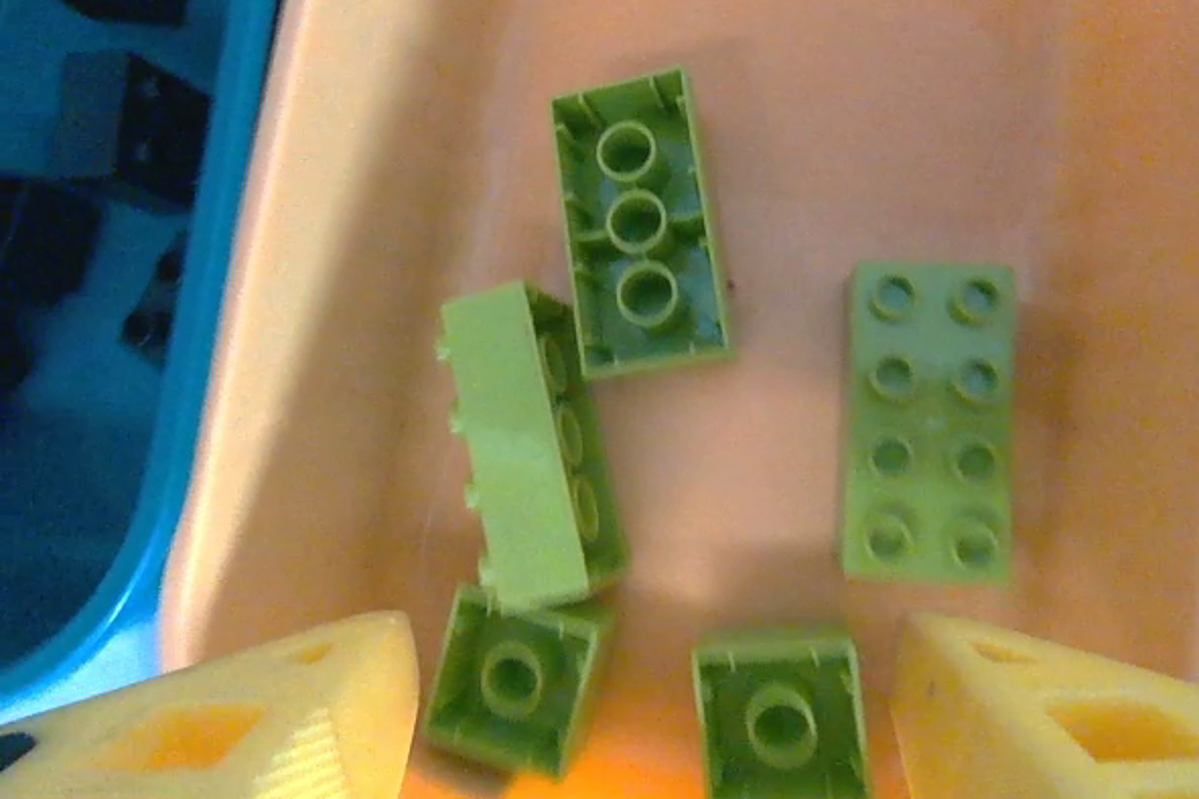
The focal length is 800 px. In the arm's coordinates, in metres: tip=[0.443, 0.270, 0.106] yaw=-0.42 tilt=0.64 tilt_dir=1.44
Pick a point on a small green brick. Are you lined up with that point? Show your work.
Small green brick: pixel (778, 692)
Where the gripper would land, going straight down: (733, 568)
Gap right in the picture ≈ 0.010 m
Gap up in the picture ≈ -0.021 m
Picture right, in the arm's axes = (cos(yaw), sin(yaw)) = (cos(-0.42), sin(-0.42)) = (0.913, -0.408)
Picture up, in the arm's axes = (-sin(yaw), cos(yaw)) = (0.408, 0.913)
Move = gap right * picture right + gap up * picture up = 0.010 * (0.913, -0.408) + (-0.021) * (0.408, 0.913) = (0.001, -0.023) m
Target = tip + move = (0.443, 0.270) + (0.001, -0.023) = (0.444, 0.247) m
Distance to move = sqrt(0.001^2 + (-0.023)^2) = 0.023 m
Lined up (within 0.02 m)? 0.023 >= 0.02, so no
